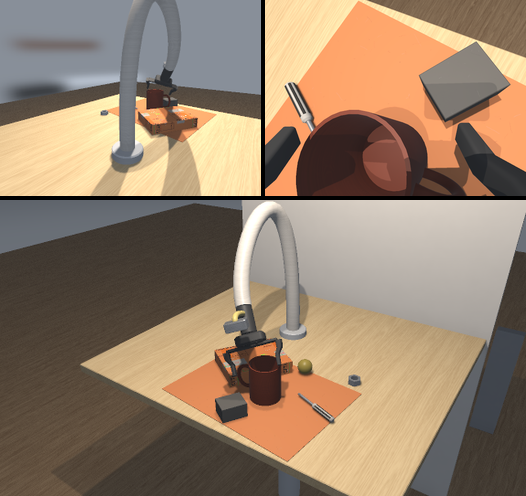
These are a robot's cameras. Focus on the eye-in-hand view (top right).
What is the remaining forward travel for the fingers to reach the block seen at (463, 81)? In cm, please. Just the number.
5.8

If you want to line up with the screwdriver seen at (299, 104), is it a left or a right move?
left

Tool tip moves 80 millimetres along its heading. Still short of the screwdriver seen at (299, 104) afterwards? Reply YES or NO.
YES

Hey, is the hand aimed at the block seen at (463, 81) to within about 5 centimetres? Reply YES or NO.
NO

